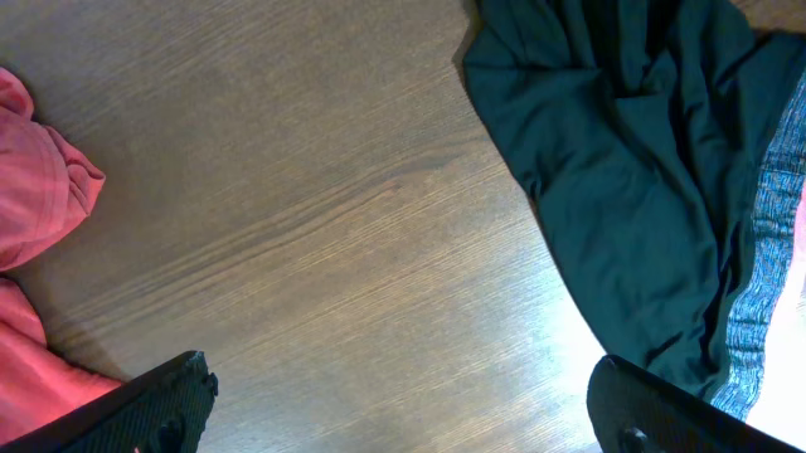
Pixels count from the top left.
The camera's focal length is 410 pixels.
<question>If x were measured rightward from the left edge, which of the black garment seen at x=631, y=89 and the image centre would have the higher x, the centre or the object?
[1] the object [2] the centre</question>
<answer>1</answer>
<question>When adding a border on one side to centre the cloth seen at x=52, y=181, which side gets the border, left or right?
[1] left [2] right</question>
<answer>1</answer>
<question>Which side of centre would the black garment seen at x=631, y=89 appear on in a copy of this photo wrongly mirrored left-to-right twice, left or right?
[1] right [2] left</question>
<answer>1</answer>
